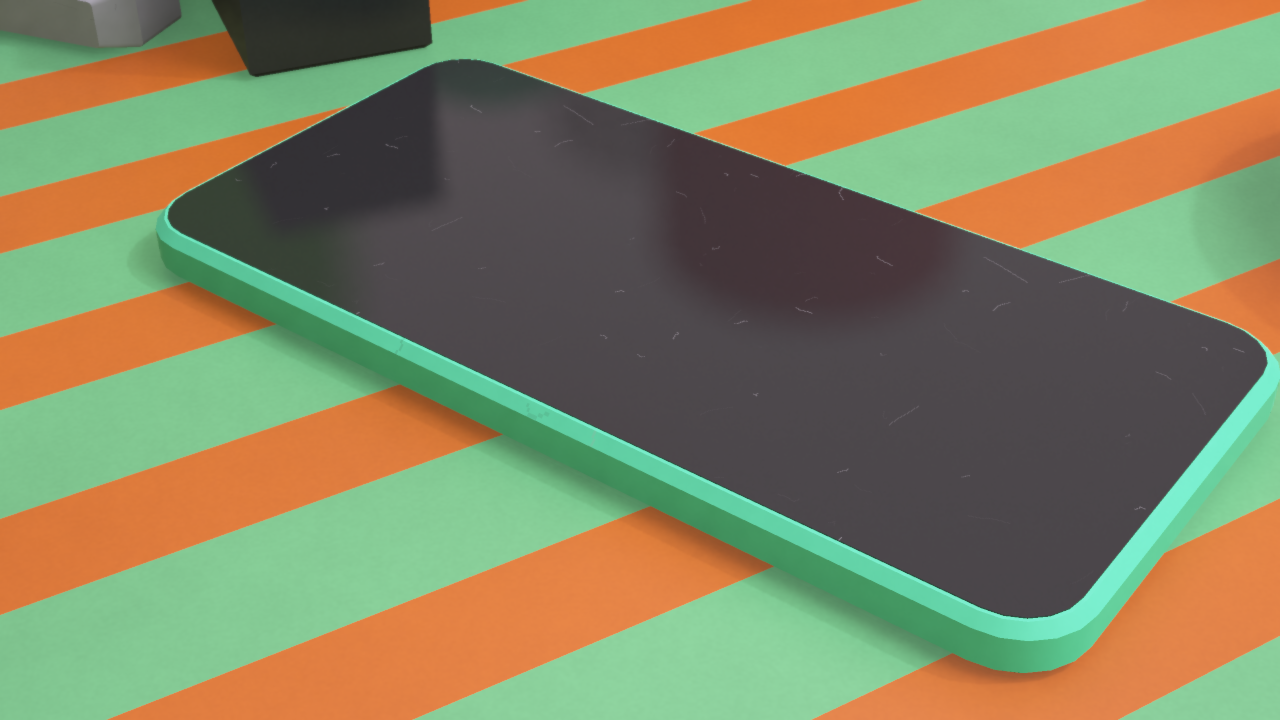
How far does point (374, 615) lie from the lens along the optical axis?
0.212m

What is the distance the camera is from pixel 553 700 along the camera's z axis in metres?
0.201

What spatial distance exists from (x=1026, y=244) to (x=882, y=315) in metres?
0.042

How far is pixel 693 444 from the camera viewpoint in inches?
8.88

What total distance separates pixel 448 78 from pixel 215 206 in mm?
54

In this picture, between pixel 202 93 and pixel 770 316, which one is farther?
pixel 202 93

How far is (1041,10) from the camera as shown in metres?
0.350

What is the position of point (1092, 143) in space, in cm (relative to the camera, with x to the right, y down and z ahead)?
(7.7, -3.7, 30.6)

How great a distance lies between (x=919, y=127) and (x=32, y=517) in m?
0.163

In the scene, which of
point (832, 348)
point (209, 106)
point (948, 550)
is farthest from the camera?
point (209, 106)

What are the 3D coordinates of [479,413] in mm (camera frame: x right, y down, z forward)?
(-21, 7, 239)

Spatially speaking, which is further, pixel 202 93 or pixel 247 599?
pixel 202 93

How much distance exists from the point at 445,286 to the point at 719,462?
0.055 m

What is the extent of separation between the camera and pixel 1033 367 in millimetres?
239

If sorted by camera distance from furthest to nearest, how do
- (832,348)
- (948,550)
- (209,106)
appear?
(209,106) → (832,348) → (948,550)

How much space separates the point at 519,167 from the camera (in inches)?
11.15

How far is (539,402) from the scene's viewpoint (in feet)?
0.765

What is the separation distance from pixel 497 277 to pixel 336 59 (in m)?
0.092

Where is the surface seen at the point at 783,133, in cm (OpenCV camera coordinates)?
(2.5, -3.9, 31.0)

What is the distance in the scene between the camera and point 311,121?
1.028ft

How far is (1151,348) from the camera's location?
0.243 m

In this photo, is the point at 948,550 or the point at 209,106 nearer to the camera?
the point at 948,550

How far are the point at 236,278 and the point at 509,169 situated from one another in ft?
0.157
